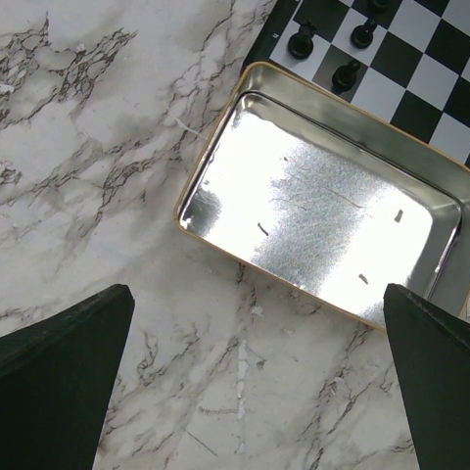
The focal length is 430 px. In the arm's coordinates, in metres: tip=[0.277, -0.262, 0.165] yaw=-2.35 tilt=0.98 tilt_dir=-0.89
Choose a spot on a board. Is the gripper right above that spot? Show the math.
Board: pixel (461, 61)
Going straight down, the gripper lands at: (231, 288)
Gap right in the image ≈ 0.169 m
Gap up in the image ≈ 0.168 m
Image right, in the arm's axes = (cos(yaw), sin(yaw)) = (cos(-2.35), sin(-2.35)) = (-0.703, -0.711)
Image up, in the arm's axes = (-sin(yaw), cos(yaw)) = (0.711, -0.703)
Move = gap right × image right + gap up × image up = 0.169 × (-0.703, -0.711) + 0.168 × (0.711, -0.703) = (0.001, -0.238) m
New position = tip + move = (0.277, -0.262) + (0.001, -0.238) = (0.278, -0.500) m
Distance to move = √(0.001² + (-0.238)²) = 0.238 m
Lined up (within 0.02 m)? 0.238 ≥ 0.02, so no
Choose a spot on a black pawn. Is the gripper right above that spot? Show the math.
Black pawn: pixel (363, 31)
Going straight down, the gripper lands at: (231, 288)
Gap right in the image ≈ 0.089 m
Gap up in the image ≈ 0.178 m
Image right, in the arm's axes = (cos(yaw), sin(yaw)) = (cos(-2.35), sin(-2.35)) = (-0.703, -0.711)
Image up, in the arm's axes = (-sin(yaw), cos(yaw)) = (0.711, -0.703)
Move = gap right × image right + gap up × image up = 0.089 × (-0.703, -0.711) + 0.178 × (0.711, -0.703) = (0.064, -0.188) m
New position = tip + move = (0.277, -0.262) + (0.064, -0.188) = (0.341, -0.450) m
Distance to move = √(0.064² + (-0.188)²) = 0.199 m
Lined up (within 0.02 m)? 0.199 ≥ 0.02, so no
